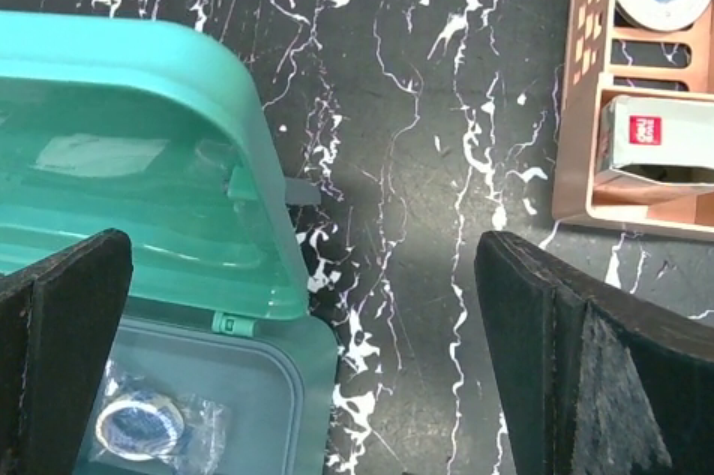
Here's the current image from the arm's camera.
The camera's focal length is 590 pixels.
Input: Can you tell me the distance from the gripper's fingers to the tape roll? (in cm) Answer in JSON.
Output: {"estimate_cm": 17.6}
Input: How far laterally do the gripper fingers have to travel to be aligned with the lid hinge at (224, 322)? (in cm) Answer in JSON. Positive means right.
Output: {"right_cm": -3.9}
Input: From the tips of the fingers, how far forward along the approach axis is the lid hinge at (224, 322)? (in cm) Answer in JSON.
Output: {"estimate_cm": 3.3}
